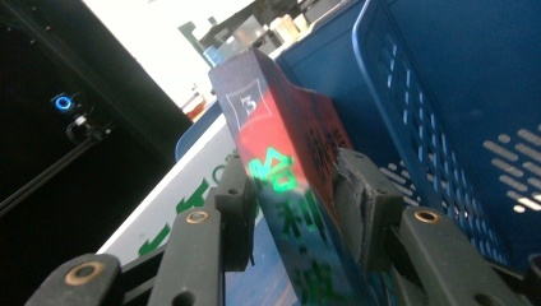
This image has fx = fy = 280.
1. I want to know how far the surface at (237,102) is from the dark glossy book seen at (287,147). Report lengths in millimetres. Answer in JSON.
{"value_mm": 22}
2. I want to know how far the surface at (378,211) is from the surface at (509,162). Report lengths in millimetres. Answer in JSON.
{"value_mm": 205}
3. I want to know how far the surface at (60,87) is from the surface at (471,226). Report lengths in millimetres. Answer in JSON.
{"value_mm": 1665}
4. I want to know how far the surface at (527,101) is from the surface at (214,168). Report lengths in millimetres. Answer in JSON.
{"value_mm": 216}
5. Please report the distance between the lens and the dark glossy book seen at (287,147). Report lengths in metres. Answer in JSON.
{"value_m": 0.083}
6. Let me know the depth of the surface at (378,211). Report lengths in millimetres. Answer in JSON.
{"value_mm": 73}
